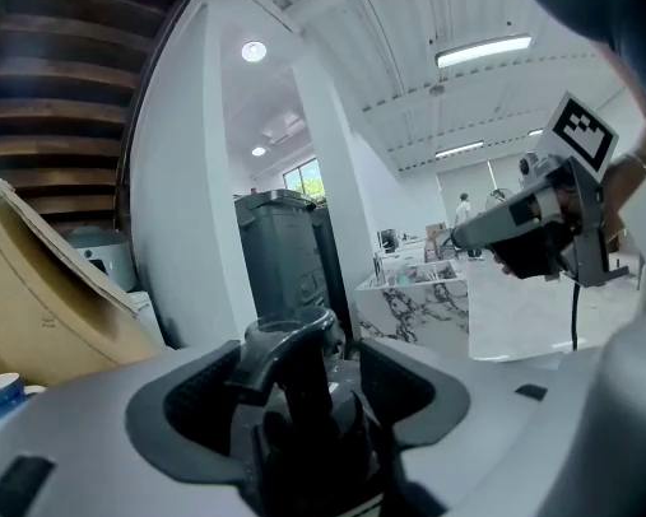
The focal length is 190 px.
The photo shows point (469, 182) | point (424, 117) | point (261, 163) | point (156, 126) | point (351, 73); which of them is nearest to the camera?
point (156, 126)

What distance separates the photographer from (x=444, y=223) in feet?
16.934

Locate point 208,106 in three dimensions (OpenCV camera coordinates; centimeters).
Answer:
(-42.9, -58.8, 53.7)

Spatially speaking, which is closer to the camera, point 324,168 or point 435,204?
point 324,168

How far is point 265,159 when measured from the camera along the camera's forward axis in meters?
5.801

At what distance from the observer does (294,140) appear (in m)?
5.304

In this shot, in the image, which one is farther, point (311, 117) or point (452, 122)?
point (452, 122)

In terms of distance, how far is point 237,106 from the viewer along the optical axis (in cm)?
334.5

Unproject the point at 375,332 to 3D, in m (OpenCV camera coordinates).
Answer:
(0.235, 0.332, 0.825)

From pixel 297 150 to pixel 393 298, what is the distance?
19.251 ft

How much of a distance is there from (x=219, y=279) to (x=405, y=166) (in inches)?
234.16

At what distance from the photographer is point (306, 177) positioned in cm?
570.5

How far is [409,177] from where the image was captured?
5.277 m

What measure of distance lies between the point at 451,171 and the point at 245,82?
5.740 metres

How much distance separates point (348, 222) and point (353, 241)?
0.127 meters

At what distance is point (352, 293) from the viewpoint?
1280 mm

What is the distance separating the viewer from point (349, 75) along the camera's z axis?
66.34 inches

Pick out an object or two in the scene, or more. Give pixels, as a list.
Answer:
- black pump bottle [310, 427]
